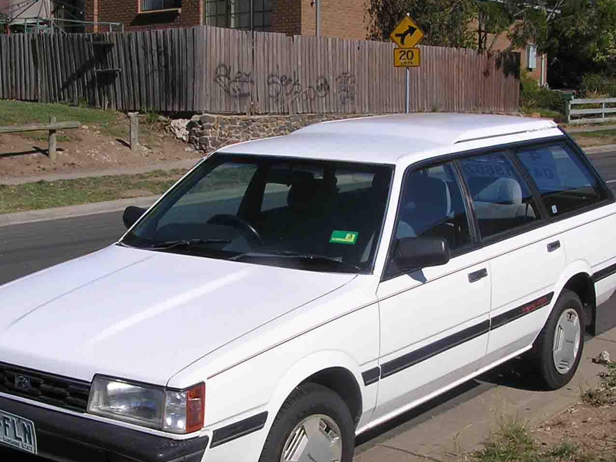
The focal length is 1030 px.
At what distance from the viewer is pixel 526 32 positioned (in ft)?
106

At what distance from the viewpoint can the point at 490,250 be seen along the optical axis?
5794 millimetres

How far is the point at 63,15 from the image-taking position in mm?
36181

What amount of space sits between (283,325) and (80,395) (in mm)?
893

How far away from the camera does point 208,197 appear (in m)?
5.99

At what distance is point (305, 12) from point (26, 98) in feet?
27.5

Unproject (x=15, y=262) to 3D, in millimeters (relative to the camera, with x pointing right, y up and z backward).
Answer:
(-3251, -347, -11366)

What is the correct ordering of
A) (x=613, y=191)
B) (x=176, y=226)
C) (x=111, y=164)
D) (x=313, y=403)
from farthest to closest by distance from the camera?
(x=111, y=164) → (x=613, y=191) → (x=176, y=226) → (x=313, y=403)

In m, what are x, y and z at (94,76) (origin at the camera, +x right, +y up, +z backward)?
(-5.43, 3.93, -26.28)

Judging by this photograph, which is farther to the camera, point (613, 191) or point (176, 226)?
point (613, 191)

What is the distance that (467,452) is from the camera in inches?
211

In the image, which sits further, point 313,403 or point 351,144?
point 351,144

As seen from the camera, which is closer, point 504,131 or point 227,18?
point 504,131

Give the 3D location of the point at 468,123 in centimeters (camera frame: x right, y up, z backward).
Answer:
(100, 66, -643)

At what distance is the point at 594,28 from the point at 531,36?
11.0ft

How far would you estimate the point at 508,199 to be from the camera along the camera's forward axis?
20.5 ft

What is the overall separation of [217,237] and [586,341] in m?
3.50

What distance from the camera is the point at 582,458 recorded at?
16.6 feet

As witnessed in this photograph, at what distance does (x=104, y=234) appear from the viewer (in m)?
13.6

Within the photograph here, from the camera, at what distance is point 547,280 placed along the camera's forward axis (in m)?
6.33

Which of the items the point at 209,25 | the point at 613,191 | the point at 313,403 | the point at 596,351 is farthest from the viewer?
the point at 209,25

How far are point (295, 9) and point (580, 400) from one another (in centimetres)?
2528

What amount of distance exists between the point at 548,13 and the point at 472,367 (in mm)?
29175
